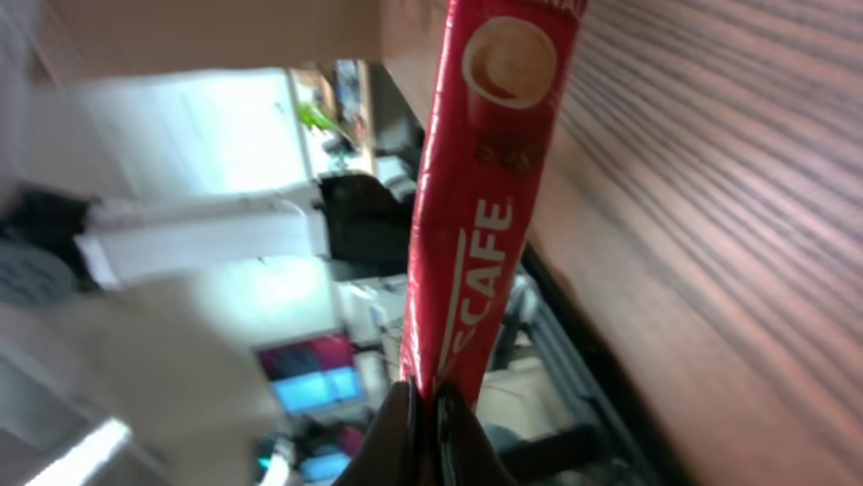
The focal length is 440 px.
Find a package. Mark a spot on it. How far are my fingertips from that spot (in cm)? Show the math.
Where the fingertips would meet: at (426, 402), depth ~ 9.5 cm
Package: at (507, 35), depth ~ 7.8 cm
Ahead = object depth - fingertip depth = 7.8 - 9.5 = -1.7 cm
Right of the fingertips ~ 1.5 cm
Down from the fingertips ~ -7.2 cm
Total distance = sqrt(ahead**2 + right**2 + down**2) = sqrt((-1.7)**2 + 1.5**2 + (-7.2)**2) = 7.5 cm
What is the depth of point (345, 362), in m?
1.631
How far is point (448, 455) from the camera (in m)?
0.063
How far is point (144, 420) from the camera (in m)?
3.430
